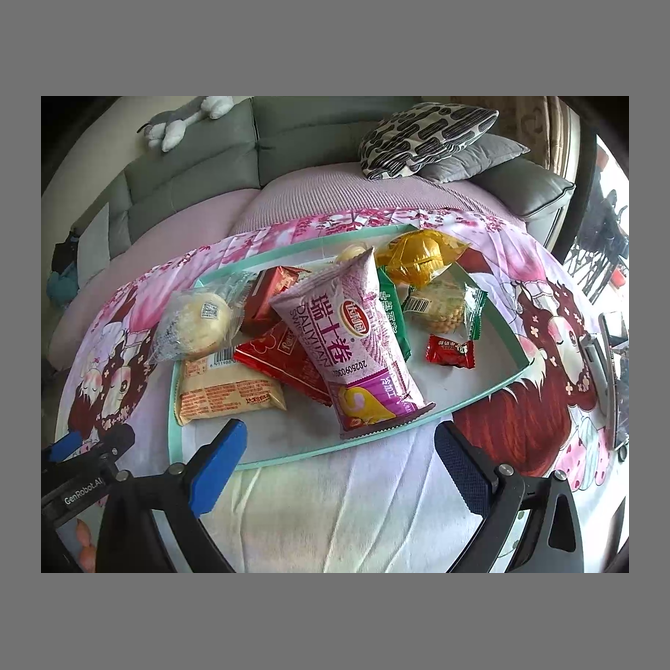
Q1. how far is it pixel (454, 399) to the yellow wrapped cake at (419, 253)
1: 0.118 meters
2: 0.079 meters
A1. 1

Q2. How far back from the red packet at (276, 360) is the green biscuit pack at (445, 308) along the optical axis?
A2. 0.024 meters

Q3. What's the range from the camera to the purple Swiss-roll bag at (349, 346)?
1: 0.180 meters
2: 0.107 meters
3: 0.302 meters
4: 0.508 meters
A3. 2

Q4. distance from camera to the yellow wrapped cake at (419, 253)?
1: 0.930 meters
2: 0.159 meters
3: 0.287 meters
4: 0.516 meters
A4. 2

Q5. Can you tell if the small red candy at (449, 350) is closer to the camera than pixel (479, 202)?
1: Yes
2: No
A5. 1

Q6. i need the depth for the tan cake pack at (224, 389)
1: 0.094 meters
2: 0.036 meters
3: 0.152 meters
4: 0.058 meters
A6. 3

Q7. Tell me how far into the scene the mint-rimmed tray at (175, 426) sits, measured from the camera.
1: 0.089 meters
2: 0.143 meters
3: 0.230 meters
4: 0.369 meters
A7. 2

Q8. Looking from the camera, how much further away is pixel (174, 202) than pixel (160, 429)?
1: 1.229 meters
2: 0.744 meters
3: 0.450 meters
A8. 3

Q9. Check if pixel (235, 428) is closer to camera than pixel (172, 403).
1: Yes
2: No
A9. 1

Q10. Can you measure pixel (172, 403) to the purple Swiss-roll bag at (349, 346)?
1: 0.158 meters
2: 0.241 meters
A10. 1

